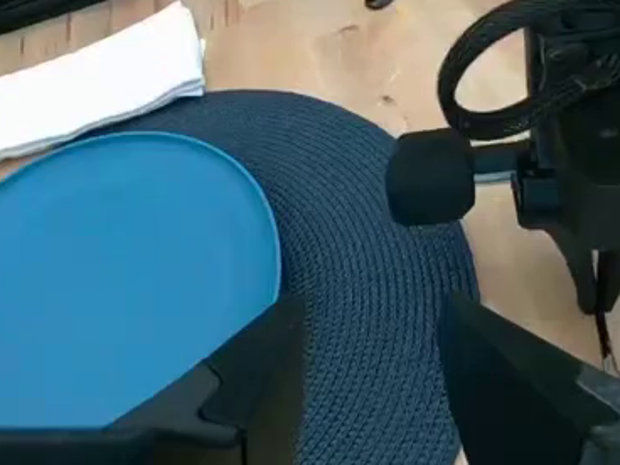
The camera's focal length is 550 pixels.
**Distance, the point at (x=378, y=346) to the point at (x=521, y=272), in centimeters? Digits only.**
9.0

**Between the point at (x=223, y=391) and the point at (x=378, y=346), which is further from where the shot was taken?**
point at (x=378, y=346)

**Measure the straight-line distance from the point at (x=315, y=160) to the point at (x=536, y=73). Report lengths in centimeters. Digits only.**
18.3

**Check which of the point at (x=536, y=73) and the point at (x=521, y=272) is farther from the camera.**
point at (x=521, y=272)

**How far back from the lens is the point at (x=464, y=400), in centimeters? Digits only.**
9.1

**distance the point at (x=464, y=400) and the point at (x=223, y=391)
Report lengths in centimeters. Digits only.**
4.5

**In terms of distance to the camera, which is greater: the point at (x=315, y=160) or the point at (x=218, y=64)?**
point at (x=218, y=64)

